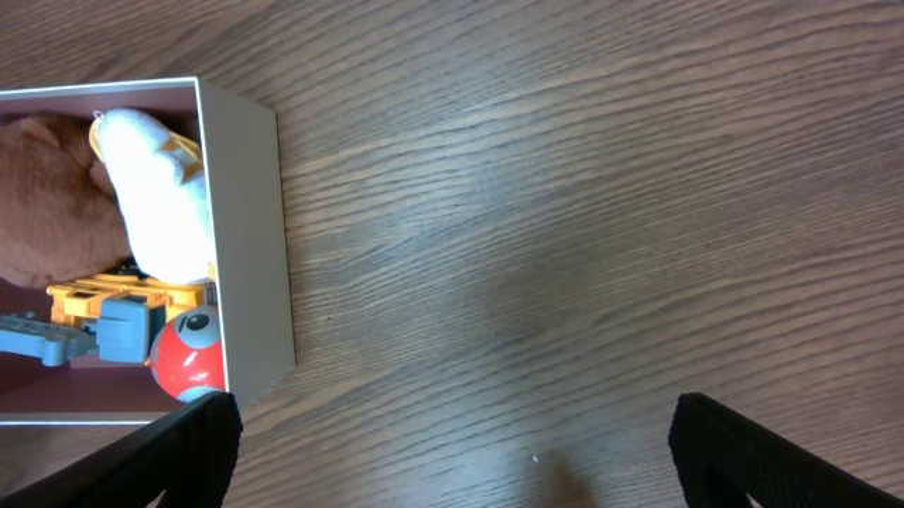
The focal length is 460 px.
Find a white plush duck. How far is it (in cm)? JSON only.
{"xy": [151, 160], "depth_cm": 27.3}
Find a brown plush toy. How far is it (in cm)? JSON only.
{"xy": [64, 242], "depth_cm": 28.2}
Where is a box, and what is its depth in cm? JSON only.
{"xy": [74, 394], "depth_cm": 30.8}
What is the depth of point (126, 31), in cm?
33.7
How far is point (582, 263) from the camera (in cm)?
32.4
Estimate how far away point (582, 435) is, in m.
0.34
